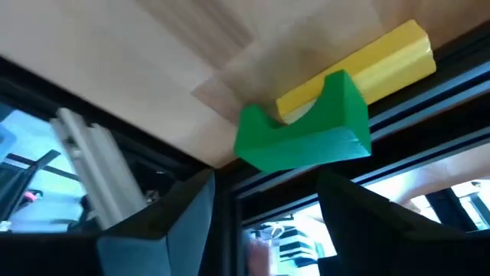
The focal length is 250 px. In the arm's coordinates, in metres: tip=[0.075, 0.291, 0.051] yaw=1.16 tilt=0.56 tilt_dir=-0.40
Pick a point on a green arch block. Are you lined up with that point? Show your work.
Green arch block: at (306, 133)
Spot straight below the gripper: (268, 148)
Gap right in the picture: about 0.016 m
Gap up in the picture: about 0.014 m
Picture right, in the arm's axes = (cos(yaw), sin(yaw)) = (cos(1.16), sin(1.16)) = (0.399, 0.917)
Picture up, in the arm's axes = (-sin(yaw), cos(yaw)) = (-0.917, 0.399)
Move = gap right * picture right + gap up * picture up = 0.016 * (0.399, 0.917) + 0.014 * (-0.917, 0.399) = (-0.006, 0.020) m
New position = tip + move = (0.075, 0.291) + (-0.006, 0.020) = (0.069, 0.311) m
Distance to move = sqrt((-0.006)^2 + 0.020^2) = 0.021 m
Lined up (within 0.02 m)? 0.021 >= 0.02, so no
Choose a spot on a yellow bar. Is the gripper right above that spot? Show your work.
Yellow bar: at (367, 64)
Spot straight below the gripper: (268, 148)
Gap right in the picture: about 0.046 m
Gap up in the picture: about 0.028 m
Picture right, in the arm's axes = (cos(yaw), sin(yaw)) = (cos(1.16), sin(1.16)) = (0.399, 0.917)
Picture up, in the arm's axes = (-sin(yaw), cos(yaw)) = (-0.917, 0.399)
Move = gap right * picture right + gap up * picture up = 0.046 * (0.399, 0.917) + 0.028 * (-0.917, 0.399) = (-0.007, 0.053) m
New position = tip + move = (0.075, 0.291) + (-0.007, 0.053) = (0.068, 0.344) m
Distance to move = sqrt((-0.007)^2 + 0.053^2) = 0.053 m
Lined up (within 0.02 m)? 0.053 >= 0.02, so no
